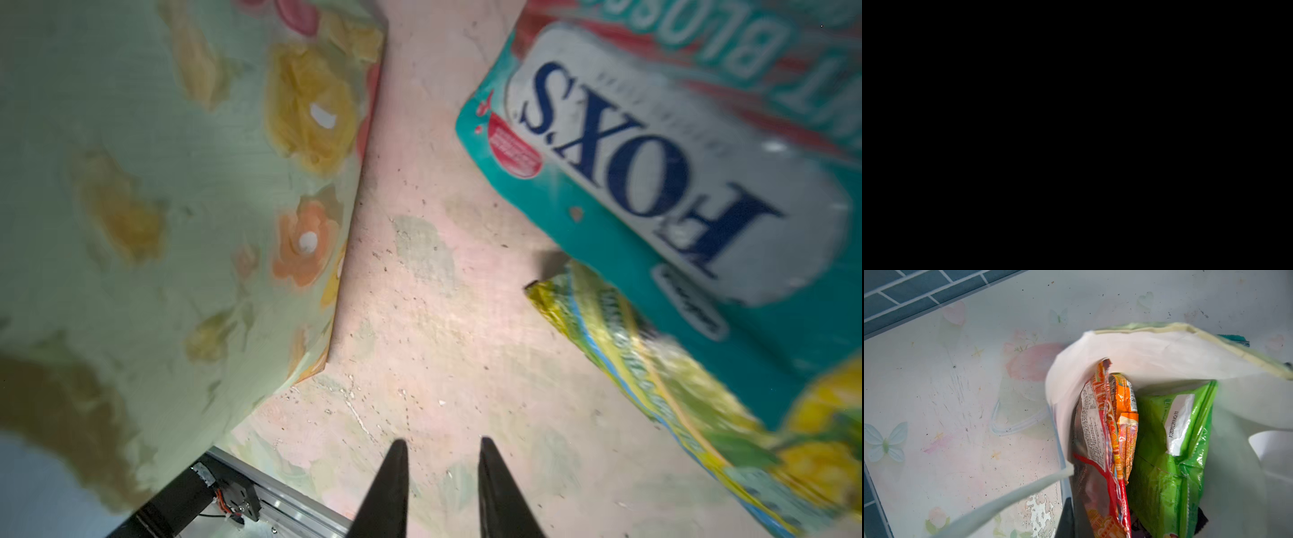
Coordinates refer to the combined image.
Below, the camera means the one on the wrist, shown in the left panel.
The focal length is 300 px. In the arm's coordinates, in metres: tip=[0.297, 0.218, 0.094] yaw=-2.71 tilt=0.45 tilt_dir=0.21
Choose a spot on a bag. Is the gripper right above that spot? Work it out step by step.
Bag: pixel (163, 186)
Spot straight below the gripper: (500, 328)
Error right in the image ≈ -0.075 m
Error up in the image ≈ 0.073 m
Image right, in the arm's axes = (cos(yaw), sin(yaw)) = (cos(-2.71), sin(-2.71)) = (-0.908, -0.418)
Image up, in the arm's axes = (-sin(yaw), cos(yaw)) = (0.418, -0.908)
Move = error right * image right + error up * image up = -0.075 * (-0.908, -0.418) + 0.073 * (0.418, -0.908) = (0.099, -0.035) m
Target = tip + move = (0.297, 0.218) + (0.099, -0.035) = (0.396, 0.183) m
Distance to move = sqrt(0.099^2 + (-0.035)^2) = 0.105 m
Lined up (within 0.02 m)? 0.105 >= 0.02, so no
